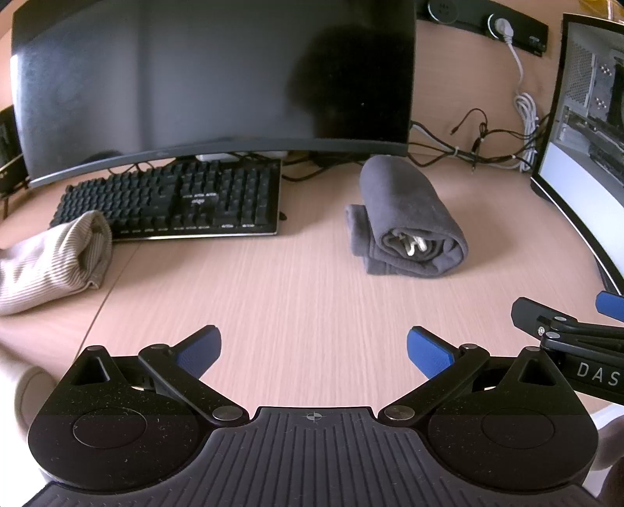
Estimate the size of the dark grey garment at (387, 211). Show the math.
Physical span ~ 15.2 cm
Edges: (361, 171), (431, 278)
Span in pixels = sqrt((431 - 361)**2 + (278 - 171)**2) = 128 px
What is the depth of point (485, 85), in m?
0.444
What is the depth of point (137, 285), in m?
0.316
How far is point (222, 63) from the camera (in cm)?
29.8
